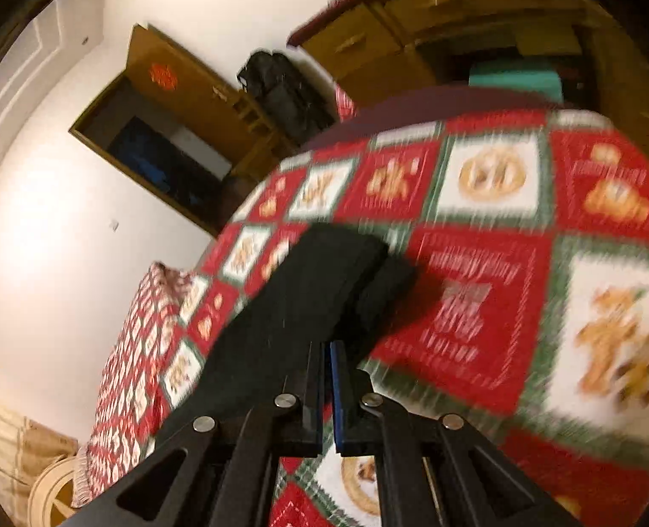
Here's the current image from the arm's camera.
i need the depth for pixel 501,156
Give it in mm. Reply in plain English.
It's about 149 mm away.
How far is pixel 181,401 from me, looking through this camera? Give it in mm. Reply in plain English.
Looks like 256 mm.
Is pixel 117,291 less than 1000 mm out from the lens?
no
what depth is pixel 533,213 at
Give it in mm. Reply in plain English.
Around 116 mm.
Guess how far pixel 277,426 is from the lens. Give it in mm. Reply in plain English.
66 mm, roughly.
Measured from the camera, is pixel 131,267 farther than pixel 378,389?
yes
